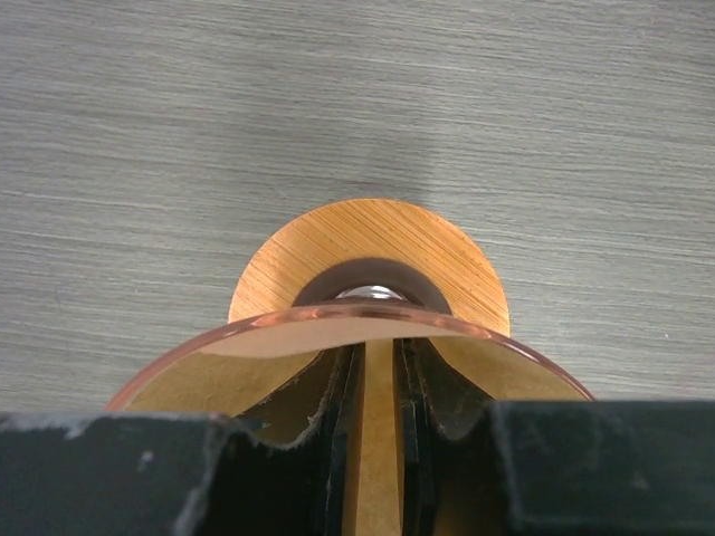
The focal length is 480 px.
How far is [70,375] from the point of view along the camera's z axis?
330 millimetres

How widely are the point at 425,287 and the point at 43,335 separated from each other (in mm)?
277

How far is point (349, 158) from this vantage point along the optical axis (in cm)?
29.9

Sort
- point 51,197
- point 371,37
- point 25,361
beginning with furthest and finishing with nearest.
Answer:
point 25,361, point 51,197, point 371,37

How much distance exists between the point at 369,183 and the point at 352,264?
0.14 metres

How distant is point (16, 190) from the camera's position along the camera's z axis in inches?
12.07

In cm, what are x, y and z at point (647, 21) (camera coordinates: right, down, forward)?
(17.6, -15.0, 27.9)

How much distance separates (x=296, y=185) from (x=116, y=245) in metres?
0.12

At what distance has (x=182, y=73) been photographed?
291 millimetres

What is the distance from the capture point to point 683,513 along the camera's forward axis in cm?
2.8

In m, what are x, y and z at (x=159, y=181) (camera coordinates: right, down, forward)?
(-0.121, -0.053, 0.304)

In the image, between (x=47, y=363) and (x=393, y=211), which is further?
(x=47, y=363)

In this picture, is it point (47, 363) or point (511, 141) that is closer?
point (511, 141)

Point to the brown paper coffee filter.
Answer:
(219, 385)

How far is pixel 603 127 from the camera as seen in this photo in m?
0.29

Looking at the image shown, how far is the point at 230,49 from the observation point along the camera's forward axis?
0.944 feet

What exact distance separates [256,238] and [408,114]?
4.79 inches

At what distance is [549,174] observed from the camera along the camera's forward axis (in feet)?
0.98
